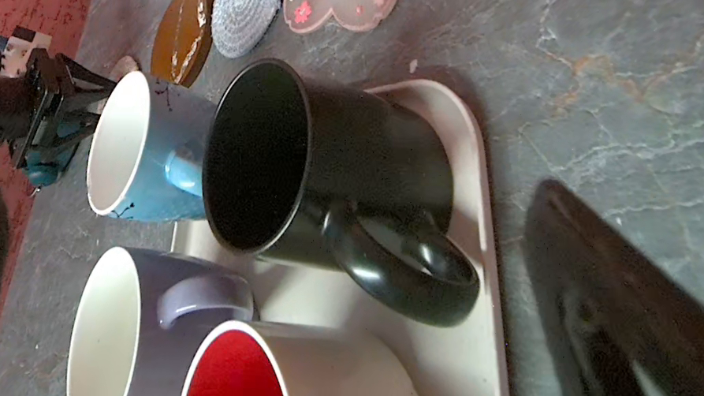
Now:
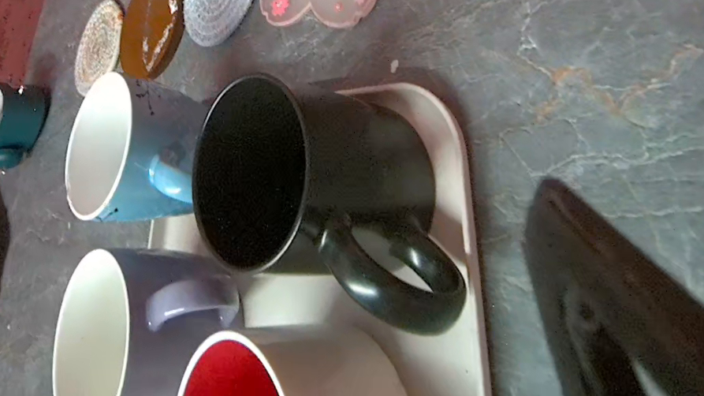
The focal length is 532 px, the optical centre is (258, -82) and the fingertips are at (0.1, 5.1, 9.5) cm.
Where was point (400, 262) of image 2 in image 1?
[411, 257]
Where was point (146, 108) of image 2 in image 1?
[164, 104]
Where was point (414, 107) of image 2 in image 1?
[431, 104]
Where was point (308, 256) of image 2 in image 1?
[312, 242]
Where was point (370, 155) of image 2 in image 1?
[384, 149]
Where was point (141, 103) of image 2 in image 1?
[160, 99]
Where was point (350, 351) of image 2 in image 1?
[363, 356]
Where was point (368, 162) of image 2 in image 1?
[381, 155]
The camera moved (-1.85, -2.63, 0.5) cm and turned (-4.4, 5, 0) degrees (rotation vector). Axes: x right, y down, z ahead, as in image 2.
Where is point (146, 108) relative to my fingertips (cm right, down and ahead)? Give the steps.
In image 1: (164, 104)
Lens distortion: small
Without the rotation = (164, 104) rotated by (4.4, -5, 0) degrees = (118, 62)
Parallax in y = 62 - 108 = -46 px
Pixels from centre = 62 - (-82) = 144 px
Depth = (focal length * move down - pixels from centre * move ahead) / parallax = (532 * (-2.63) - 144 * 0.5) / (-46) = (-1399.16 - 72) / (-46) = -1471.16 / (-46) = 32.0 cm
Right of the camera ~ -6.8 cm
Down from the camera ~ 10.7 cm
Offset = (right, down, depth) - fingertips = (-6.8, 10.7, 32.0) - (0.1, 5.1, 9.5) = (-6.9, 5.6, 22.5) cm
Would closing now pinch that exact spot? no
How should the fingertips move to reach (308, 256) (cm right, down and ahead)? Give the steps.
In image 1: (312, 242)
Lens distortion: small
Without the rotation = (312, 242) rotated by (4.4, -5, 0) degrees = (264, 187)
Parallax in y = 187 - 256 = -69 px
Pixels from centre = 187 - (-82) = 269 px
Depth = (focal length * move down - pixels from centre * move ahead) / parallax = (532 * (-2.63) - 269 * 0.5) / (-69) = (-1399.16 - 134.5) / (-69) = -1533.66 / (-69) = 22.2 cm
Right of the camera ~ 2.1 cm
Down from the camera ~ 13.2 cm
Offset = (right, down, depth) - fingertips = (2.1, 13.2, 22.2) - (0.1, 5.1, 9.5) = (2.0, 8.1, 12.7) cm
Would closing now pinch that exact spot? no
